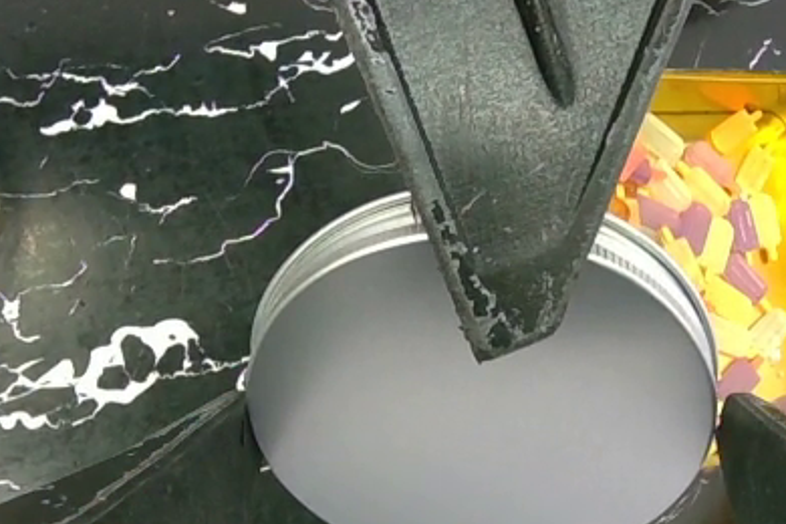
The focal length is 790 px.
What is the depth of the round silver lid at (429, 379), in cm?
13.3
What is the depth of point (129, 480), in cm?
9.9
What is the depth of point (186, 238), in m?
0.30
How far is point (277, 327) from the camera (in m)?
0.13
